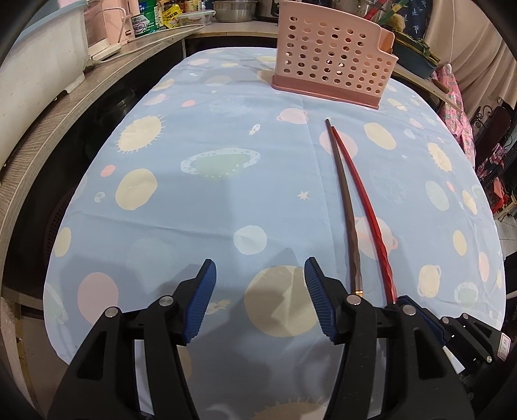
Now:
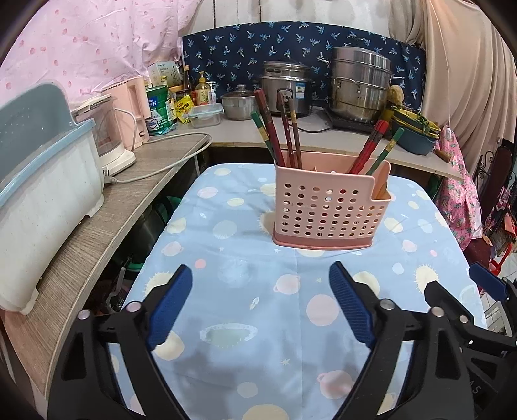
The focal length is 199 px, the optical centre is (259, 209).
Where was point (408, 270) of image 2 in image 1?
[420, 140]
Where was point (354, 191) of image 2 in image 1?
[362, 35]
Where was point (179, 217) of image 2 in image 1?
[166, 79]
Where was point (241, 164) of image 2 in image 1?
[234, 47]
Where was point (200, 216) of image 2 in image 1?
[190, 75]
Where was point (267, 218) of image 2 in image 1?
[264, 73]
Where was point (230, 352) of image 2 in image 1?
[223, 183]
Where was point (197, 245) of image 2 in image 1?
[185, 92]
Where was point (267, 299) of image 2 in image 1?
[270, 127]
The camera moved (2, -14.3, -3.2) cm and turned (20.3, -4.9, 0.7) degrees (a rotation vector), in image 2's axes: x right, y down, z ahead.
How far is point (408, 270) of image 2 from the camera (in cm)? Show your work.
In image 1: (420, 140)
Lens distortion: too large to triangulate
Depth ~ 26.9 cm
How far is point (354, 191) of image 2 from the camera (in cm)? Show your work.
In image 1: (362, 35)
Lens distortion: too large to triangulate
Depth ~ 25.3 cm
